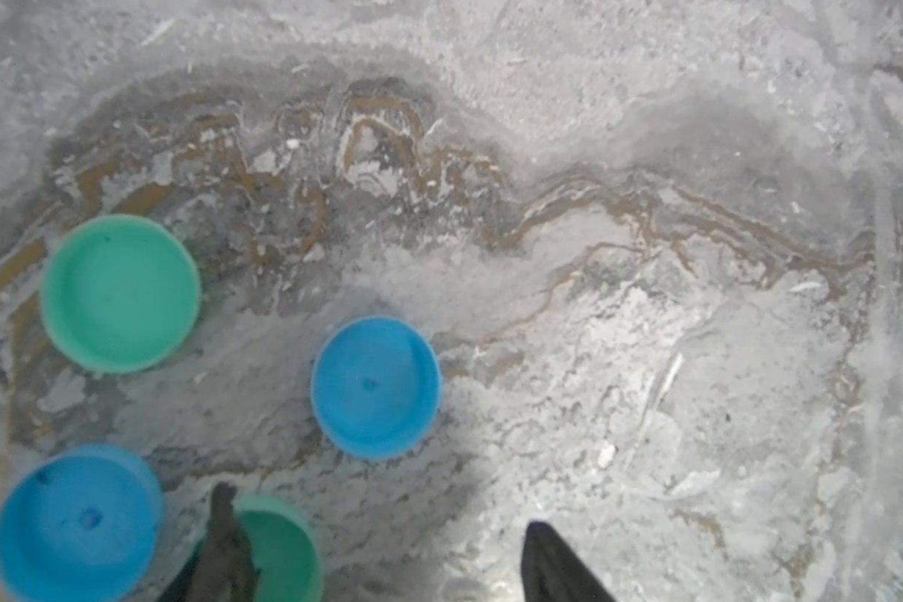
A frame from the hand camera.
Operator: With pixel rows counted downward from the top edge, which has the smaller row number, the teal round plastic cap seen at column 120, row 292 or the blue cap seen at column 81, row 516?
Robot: The teal round plastic cap.
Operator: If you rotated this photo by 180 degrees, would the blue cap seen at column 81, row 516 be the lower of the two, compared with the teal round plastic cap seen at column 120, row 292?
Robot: No.
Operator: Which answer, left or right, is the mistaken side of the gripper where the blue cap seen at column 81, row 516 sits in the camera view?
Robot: Right.
